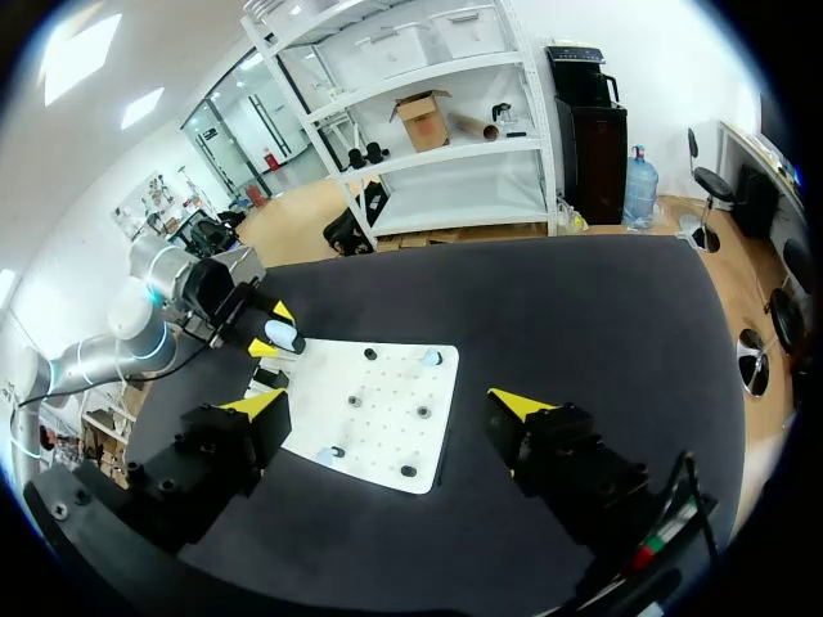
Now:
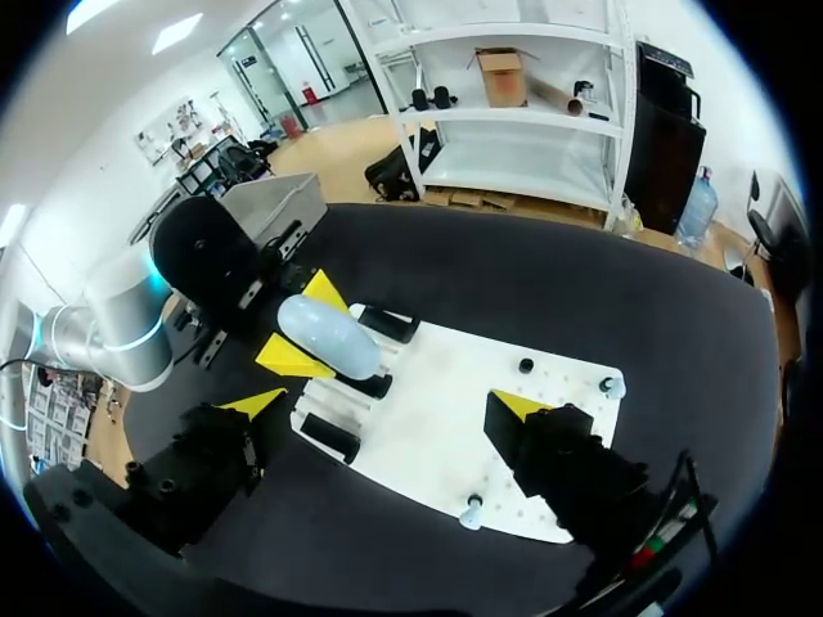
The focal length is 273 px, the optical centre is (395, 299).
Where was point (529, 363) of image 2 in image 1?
[373, 351]
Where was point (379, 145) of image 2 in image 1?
[339, 204]
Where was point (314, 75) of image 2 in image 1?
[271, 141]
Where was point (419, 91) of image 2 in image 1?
[354, 151]
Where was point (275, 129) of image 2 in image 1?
[242, 199]
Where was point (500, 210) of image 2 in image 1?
[447, 244]
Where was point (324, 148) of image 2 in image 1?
[288, 213]
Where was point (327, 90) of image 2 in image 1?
[284, 156]
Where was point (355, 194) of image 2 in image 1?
[317, 254]
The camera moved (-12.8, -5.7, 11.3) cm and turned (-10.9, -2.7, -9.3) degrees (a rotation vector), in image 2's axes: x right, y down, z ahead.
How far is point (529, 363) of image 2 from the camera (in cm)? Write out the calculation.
Match in image 1: (373, 351)
Lens distortion: too large to triangulate
Depth ≈ 20.6 cm
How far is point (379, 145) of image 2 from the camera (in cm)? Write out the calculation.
Match in image 1: (339, 204)
Lens distortion: too large to triangulate
Depth ≈ 230.1 cm
